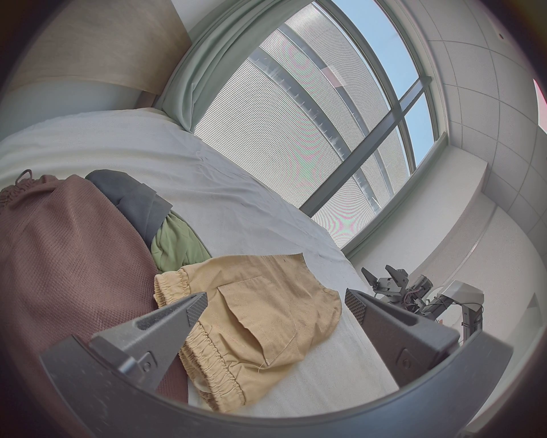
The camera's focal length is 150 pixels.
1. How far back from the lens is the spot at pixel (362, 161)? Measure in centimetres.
129.1 centimetres
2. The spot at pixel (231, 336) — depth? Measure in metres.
0.140 metres
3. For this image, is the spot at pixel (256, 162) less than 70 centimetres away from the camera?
Nope
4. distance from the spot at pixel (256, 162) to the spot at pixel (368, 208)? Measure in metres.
1.563 metres
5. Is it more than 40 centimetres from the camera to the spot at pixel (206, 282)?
Nope
